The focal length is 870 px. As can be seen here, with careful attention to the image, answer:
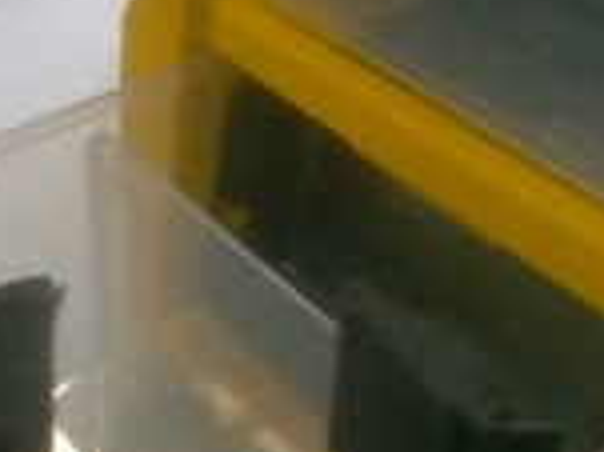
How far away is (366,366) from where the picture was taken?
9.6 cm

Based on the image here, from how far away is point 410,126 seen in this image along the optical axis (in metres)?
0.164

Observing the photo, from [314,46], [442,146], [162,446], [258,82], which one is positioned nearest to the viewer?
[442,146]

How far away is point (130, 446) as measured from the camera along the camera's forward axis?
0.236 meters

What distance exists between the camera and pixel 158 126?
196mm

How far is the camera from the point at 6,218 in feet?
0.574

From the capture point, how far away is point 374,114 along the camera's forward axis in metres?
0.168

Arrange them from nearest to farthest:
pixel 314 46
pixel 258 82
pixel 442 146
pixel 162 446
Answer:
pixel 442 146
pixel 314 46
pixel 258 82
pixel 162 446

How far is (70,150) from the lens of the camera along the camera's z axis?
17.9cm

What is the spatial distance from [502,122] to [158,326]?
8.7cm

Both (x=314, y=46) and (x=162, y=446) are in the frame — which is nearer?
(x=314, y=46)

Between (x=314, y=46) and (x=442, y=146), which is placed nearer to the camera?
(x=442, y=146)

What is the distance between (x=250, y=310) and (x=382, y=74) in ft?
0.168

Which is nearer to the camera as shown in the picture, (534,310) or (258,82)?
(534,310)

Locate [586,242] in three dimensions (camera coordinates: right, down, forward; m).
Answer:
(0.042, 0.003, 0.146)

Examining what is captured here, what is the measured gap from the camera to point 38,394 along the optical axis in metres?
0.080

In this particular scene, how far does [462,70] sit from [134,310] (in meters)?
0.090

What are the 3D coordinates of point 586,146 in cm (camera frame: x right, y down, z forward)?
(4.4, -1.3, 15.4)

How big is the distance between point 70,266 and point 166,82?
47 millimetres

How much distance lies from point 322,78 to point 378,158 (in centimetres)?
2.0

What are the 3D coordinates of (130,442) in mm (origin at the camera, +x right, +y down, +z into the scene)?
(-48, 61, 237)

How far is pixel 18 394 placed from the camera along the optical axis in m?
0.074
